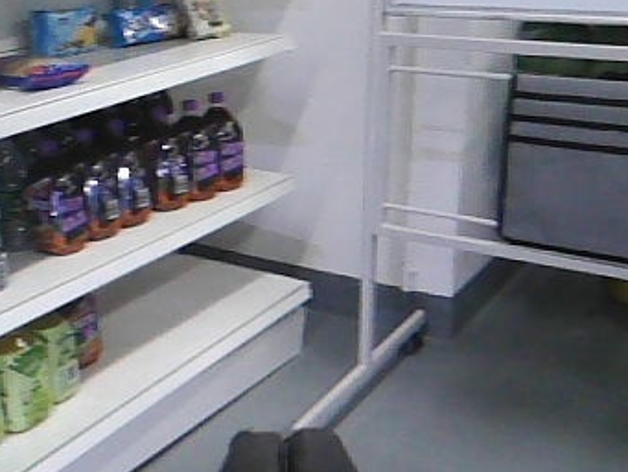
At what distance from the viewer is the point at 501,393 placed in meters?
1.952

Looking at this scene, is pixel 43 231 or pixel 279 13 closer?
pixel 43 231

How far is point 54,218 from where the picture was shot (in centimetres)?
144.9

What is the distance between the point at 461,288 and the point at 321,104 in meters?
0.548

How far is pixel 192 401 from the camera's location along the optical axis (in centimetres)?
162.3

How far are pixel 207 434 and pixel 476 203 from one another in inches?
33.67

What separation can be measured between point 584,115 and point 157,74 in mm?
712

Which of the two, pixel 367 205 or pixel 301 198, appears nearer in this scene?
pixel 367 205

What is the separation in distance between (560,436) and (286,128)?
3.103 ft

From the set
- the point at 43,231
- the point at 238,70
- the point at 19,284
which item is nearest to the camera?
the point at 19,284

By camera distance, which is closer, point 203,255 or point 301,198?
point 203,255

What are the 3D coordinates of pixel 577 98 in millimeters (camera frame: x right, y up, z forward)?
(421, 219, 1494)

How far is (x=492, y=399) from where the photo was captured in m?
1.928

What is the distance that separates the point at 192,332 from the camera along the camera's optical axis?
68.17 inches

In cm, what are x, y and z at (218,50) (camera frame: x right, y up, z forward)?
(-18.4, 35.3, 175.1)

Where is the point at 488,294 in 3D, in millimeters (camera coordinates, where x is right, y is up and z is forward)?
(449, -151, 2365)

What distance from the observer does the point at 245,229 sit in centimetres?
235.9

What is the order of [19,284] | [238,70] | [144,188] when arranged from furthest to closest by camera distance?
[238,70], [144,188], [19,284]

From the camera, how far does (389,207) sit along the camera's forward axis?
193.6 cm

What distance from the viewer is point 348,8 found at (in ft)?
6.669

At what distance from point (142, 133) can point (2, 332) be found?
0.611 m

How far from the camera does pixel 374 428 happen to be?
1643 mm

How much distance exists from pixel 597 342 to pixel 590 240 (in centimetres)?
69.0
